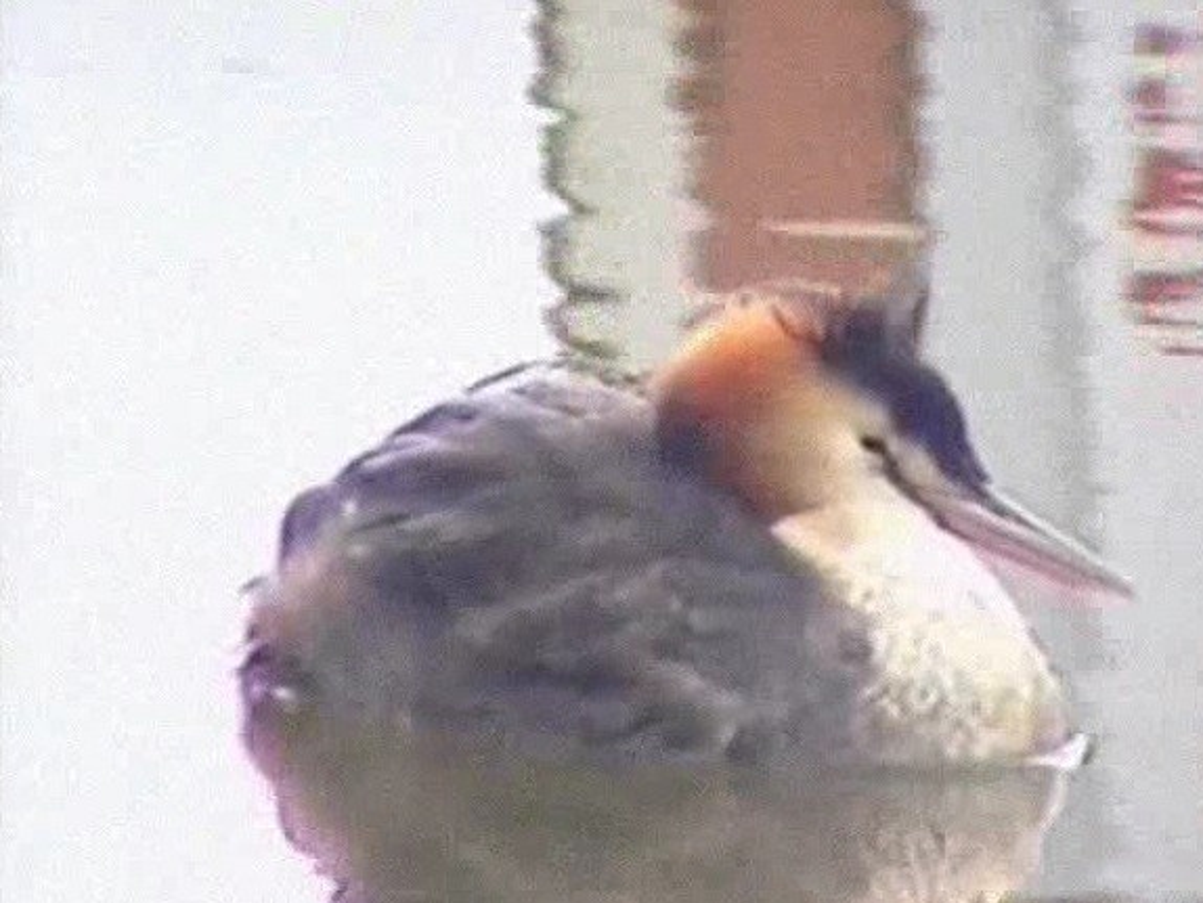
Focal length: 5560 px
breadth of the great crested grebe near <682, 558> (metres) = 0.135
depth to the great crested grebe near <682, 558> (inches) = 69.9
